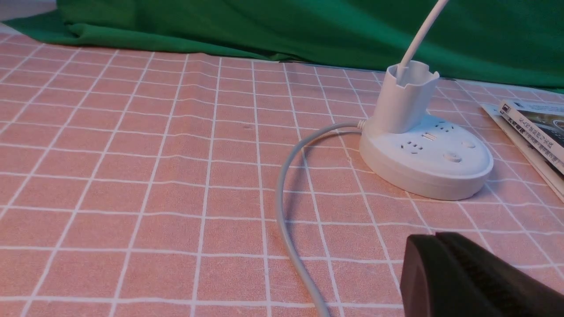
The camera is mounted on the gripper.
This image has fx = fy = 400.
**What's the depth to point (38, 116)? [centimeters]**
42.8

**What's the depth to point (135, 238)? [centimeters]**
31.6

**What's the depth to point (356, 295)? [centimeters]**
30.1

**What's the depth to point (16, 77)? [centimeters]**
48.4

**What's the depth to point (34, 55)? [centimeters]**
53.7

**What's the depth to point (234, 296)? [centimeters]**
28.7

